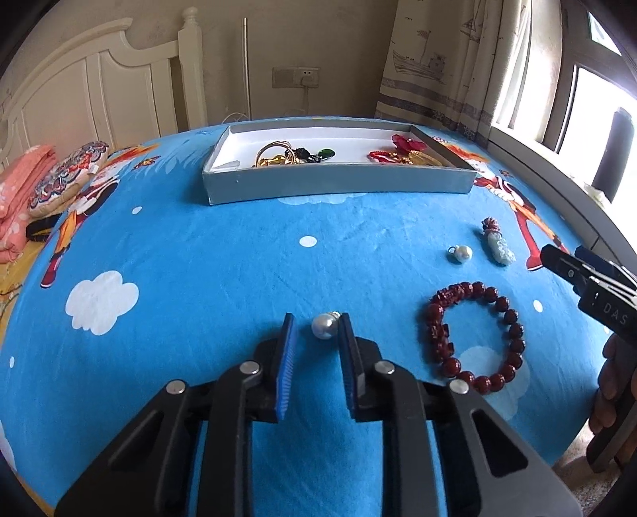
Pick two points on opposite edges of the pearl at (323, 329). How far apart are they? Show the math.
True span ≈ 1.4 cm
Opposite edges: (322, 339), (327, 313)
Span in the image = √((327 − 322)² + (339 − 313)²) = 26 px
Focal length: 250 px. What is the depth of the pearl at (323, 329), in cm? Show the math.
Depth = focal length × true span ÷ span in the image = 250 × 1.4 ÷ 26 = 13.5 cm
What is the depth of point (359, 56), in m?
0.71
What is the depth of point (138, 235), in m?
0.18
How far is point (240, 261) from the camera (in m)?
0.17
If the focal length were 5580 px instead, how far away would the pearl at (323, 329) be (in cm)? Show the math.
Depth = focal length × true span ÷ span in the image = 5580 × 1.4 ÷ 26 = 300.5 cm
